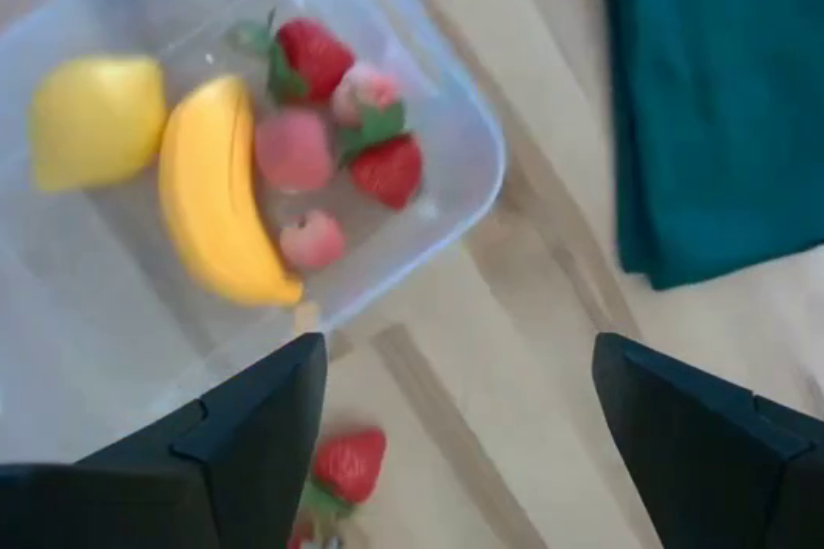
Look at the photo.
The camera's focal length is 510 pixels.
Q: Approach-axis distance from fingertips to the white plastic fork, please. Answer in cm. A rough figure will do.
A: There isn't a white plastic fork in this view.
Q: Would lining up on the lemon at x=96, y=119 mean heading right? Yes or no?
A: no
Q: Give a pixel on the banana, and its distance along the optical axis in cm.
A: x=220, y=187, 19 cm
